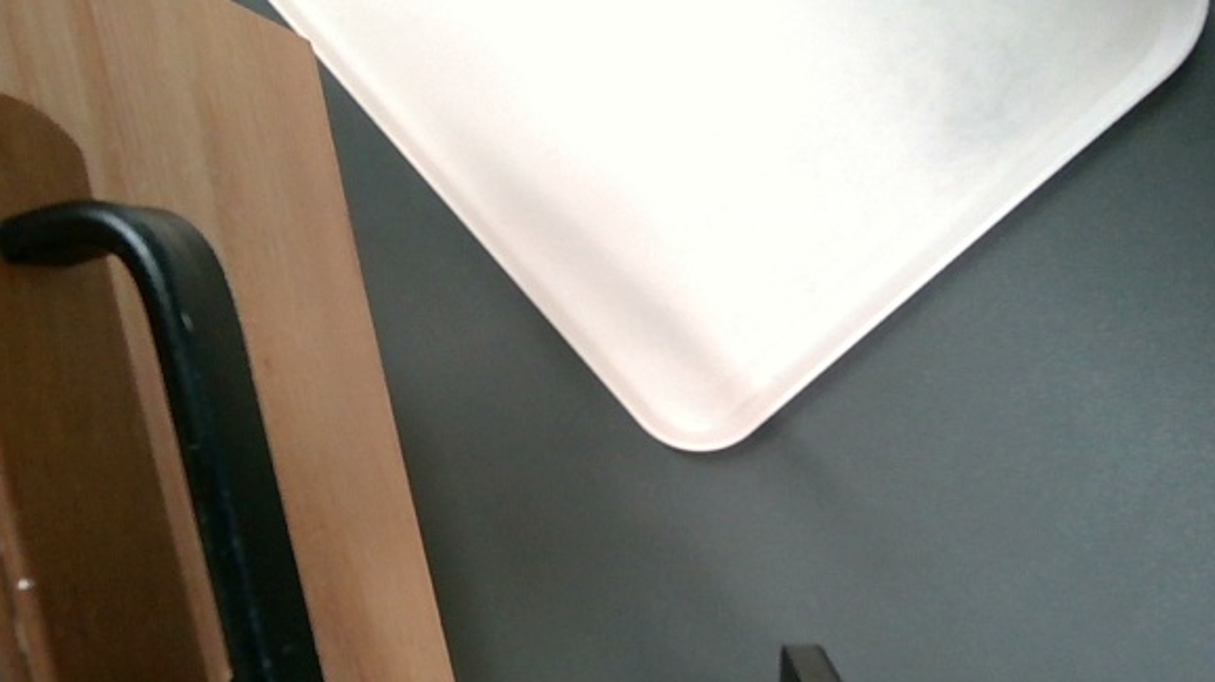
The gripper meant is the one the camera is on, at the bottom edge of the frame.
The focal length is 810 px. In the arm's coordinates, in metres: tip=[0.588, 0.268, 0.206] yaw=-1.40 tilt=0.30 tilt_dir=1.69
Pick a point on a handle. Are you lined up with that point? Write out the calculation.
Handle: at (177, 271)
Spot straight below the gripper: (713, 444)
Offset right in the image ≈ -0.040 m
Offset up in the image ≈ 0.074 m
Image right, in the arm's axes = (cos(yaw), sin(yaw)) = (cos(-1.40), sin(-1.40)) = (0.170, -0.985)
Image up, in the arm's axes = (-sin(yaw), cos(yaw)) = (0.985, 0.170)
Move = offset right * image right + offset up * image up = -0.040 * (0.170, -0.985) + 0.074 * (0.985, 0.170) = (0.066, 0.052) m
Goal = tip + move = (0.588, 0.268) + (0.066, 0.052) = (0.654, 0.320) m
Length of the move = sqrt(0.066^2 + 0.052^2) = 0.084 m
Lined up (within 0.02 m)? 0.084 >= 0.02, so no
